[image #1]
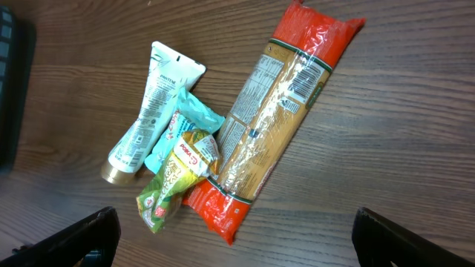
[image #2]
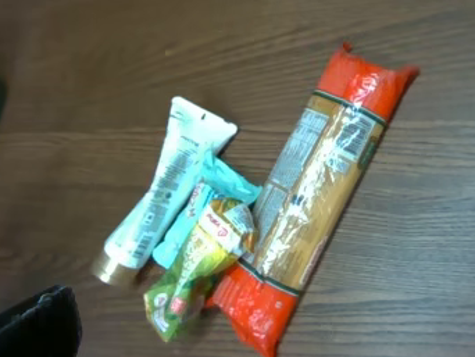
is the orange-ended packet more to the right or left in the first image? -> right
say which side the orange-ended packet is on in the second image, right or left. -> right
